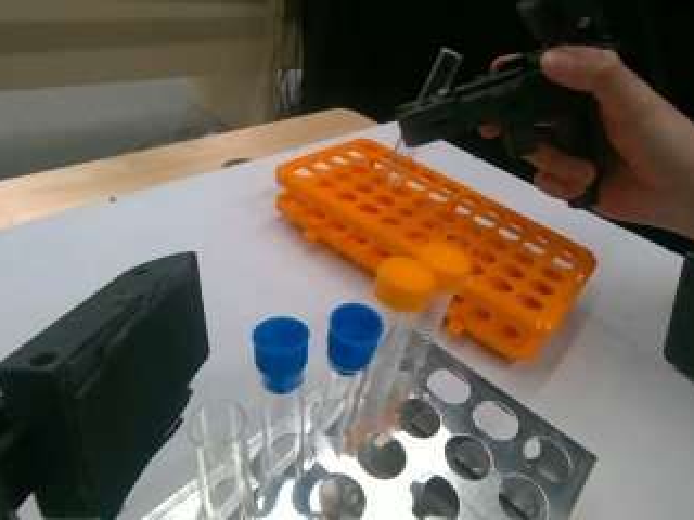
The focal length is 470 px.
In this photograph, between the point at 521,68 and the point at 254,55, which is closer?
the point at 521,68

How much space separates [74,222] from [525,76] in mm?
336

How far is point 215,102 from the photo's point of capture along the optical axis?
209.6 cm

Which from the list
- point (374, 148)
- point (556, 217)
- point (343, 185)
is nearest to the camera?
point (343, 185)

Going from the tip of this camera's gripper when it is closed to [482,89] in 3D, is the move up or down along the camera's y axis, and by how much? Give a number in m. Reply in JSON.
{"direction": "up", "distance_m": 0.115}

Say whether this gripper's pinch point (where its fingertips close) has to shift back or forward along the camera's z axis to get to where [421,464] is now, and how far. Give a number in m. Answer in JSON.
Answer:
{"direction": "forward", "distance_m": 0.059}

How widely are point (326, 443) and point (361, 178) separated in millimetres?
259

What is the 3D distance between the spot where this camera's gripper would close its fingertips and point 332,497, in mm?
92

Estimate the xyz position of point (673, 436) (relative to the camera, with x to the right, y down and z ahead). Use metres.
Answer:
(0.209, 0.113, 0.283)

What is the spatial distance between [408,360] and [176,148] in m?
0.42

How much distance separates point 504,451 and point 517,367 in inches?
5.84

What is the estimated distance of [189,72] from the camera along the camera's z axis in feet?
5.41

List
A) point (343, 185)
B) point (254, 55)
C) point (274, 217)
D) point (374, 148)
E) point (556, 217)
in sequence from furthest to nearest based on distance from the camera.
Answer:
1. point (254, 55)
2. point (556, 217)
3. point (374, 148)
4. point (274, 217)
5. point (343, 185)

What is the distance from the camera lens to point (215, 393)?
0.27m

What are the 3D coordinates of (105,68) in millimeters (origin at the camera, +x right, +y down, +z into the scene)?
(-718, -574, 1461)

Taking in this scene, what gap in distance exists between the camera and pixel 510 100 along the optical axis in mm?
287

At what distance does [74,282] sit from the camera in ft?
1.05

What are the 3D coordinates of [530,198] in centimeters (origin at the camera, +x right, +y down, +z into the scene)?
(21.0, -7.1, 52.3)

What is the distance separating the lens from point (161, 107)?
2168 millimetres

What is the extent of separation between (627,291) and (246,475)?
0.38m

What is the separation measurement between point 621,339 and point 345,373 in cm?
29.8

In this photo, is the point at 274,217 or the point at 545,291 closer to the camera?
the point at 545,291

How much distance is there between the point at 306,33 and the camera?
1.42 metres

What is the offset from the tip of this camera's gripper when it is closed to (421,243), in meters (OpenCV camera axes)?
(0.036, -0.014, 0.229)

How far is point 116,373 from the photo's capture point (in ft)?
0.22

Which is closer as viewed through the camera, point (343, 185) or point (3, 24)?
point (343, 185)

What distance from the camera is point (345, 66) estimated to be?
57.16 inches
